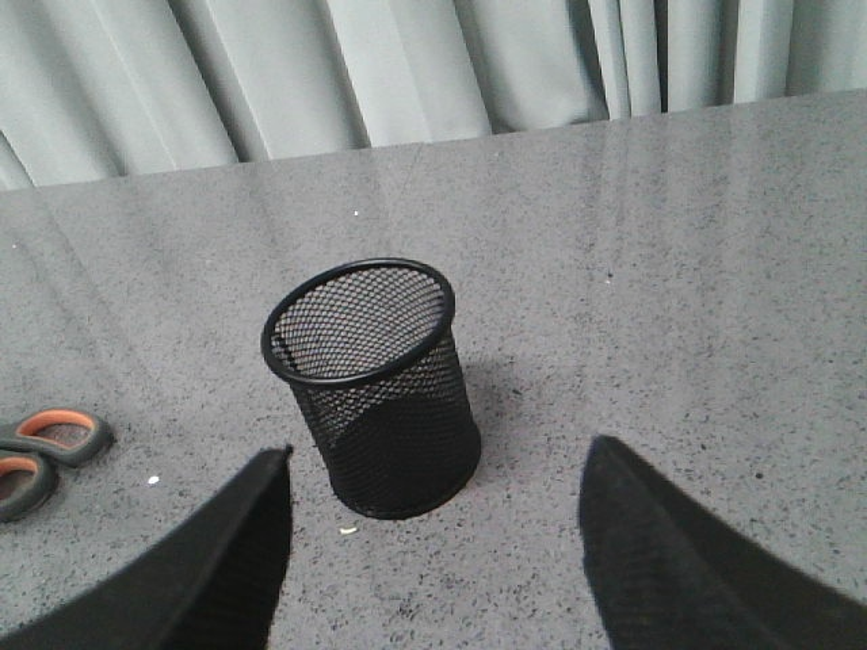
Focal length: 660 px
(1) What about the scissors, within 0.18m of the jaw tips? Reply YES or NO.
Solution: NO
